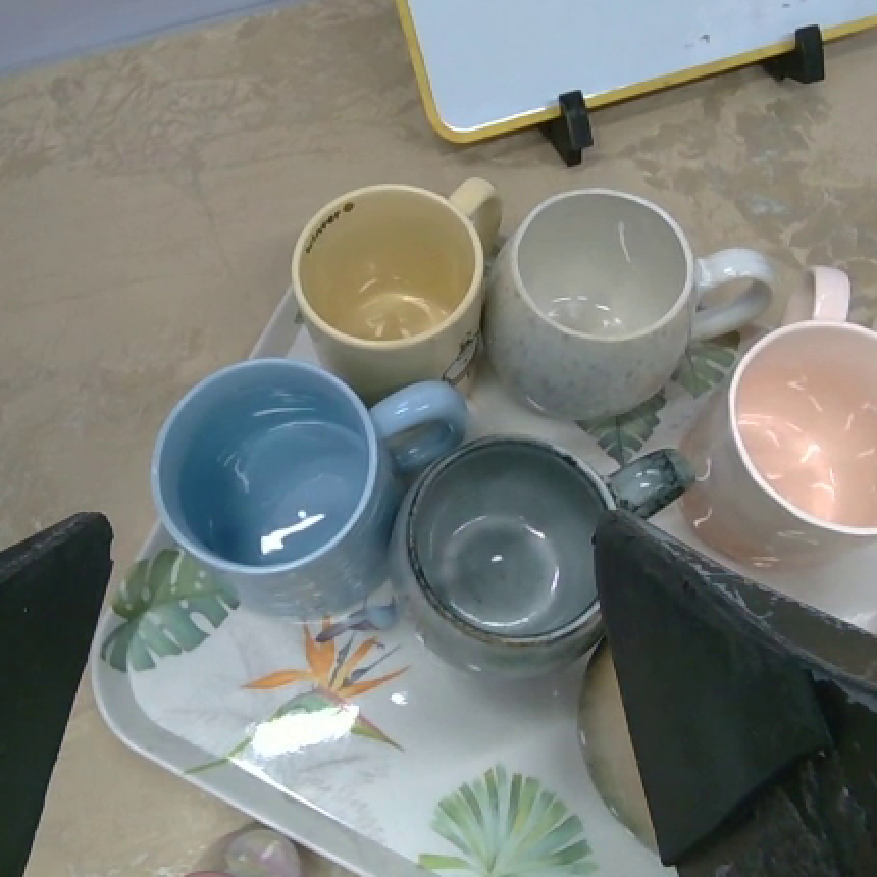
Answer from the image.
Input: Packing a shelf left to right in the order shown in the photo, does the light blue cup at (276, 474) go in before or after the grey-blue cup at (494, 576)?
Output: before
Input: If the robot turns its camera a little to the right, does the light blue cup at (276, 474) move toward the middle of the view?
Output: no
Input: From the camera's view, if the gripper moved a little rightward, would the space between it and the grey-blue cup at (494, 576) get larger or smaller?
Output: smaller
Input: Plotting raw top-origin pixel (x, y) centers on a standard y-up chart, which point sits nearer the chart's top, the grey-blue cup at (494, 576) or the yellow cup at (390, 260)?
Output: the grey-blue cup
